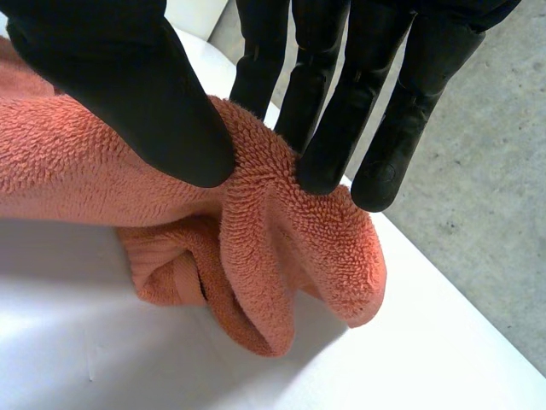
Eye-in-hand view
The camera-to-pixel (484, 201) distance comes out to 595 millimeters.
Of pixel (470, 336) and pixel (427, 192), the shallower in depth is pixel (470, 336).
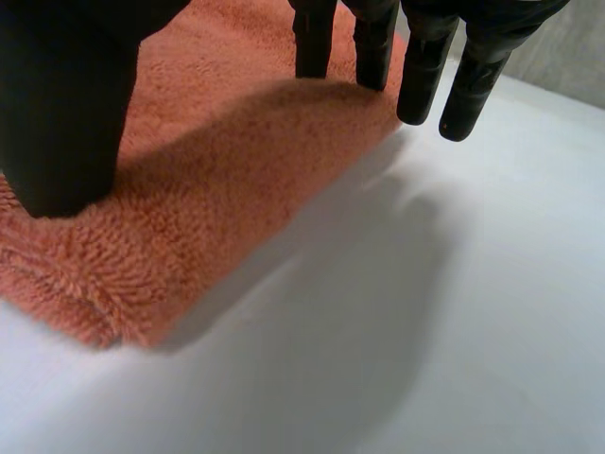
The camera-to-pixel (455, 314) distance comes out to 212 millimeters.
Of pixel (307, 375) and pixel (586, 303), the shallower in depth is pixel (307, 375).
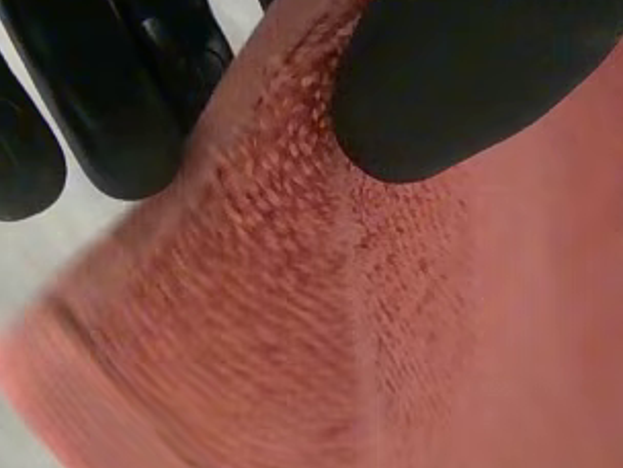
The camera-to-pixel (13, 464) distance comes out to 575 millimeters.
